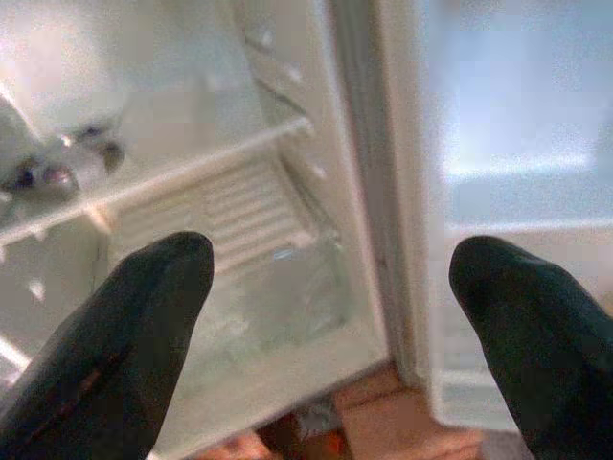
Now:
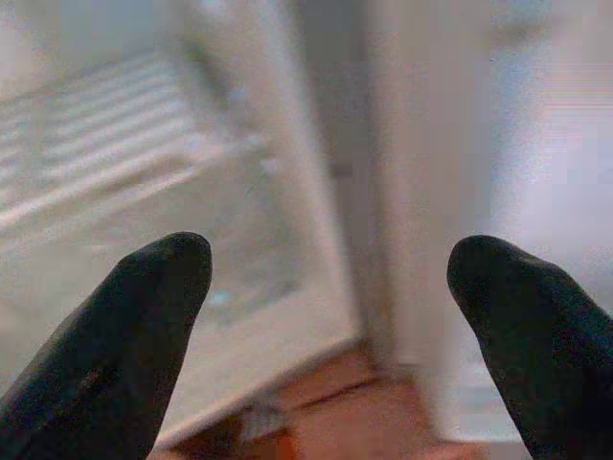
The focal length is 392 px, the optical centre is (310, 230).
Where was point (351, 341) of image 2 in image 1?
[384, 360]
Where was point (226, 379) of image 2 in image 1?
[301, 382]
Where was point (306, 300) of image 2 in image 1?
[353, 332]
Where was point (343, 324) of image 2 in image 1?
[378, 348]
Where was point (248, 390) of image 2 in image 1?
[316, 390]
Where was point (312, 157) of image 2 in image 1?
[366, 250]
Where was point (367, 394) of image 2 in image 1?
[395, 398]
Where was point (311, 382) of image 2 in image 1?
[356, 389]
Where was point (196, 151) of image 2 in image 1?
[300, 242]
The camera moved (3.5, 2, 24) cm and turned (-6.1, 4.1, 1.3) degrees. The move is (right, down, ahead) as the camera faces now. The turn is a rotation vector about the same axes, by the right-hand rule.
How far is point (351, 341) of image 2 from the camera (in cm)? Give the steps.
In image 1: (384, 360)
Lens distortion: small
Without the rotation = (384, 360) rotated by (6.1, -4.1, -1.3) degrees = (356, 313)
Parallax in y = 313 - 341 = -28 px
Pixels from centre = 313 - 230 = 83 px
Depth = (focal length · move down - pixels from centre · move ahead) / parallax = (392 · 2 - 83 · 24) / (-28) = (784 - 1992) / (-28) = -1208 / (-28) = 43.1 cm
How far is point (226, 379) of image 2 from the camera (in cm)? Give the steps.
In image 1: (301, 382)
Lens distortion: small
Without the rotation = (301, 382) rotated by (6.1, -4.1, -1.3) degrees = (277, 337)
Parallax in x = 277 - 226 = 51 px
Pixels from centre = 277 - 310 = -33 px
Depth = (focal length · move right - pixels from centre · move ahead) / parallax = (392 · 3.5 - (-33) · 24) / 51 = (1372 - (-792)) / 51 = 2164 / 51 = 42.4 cm
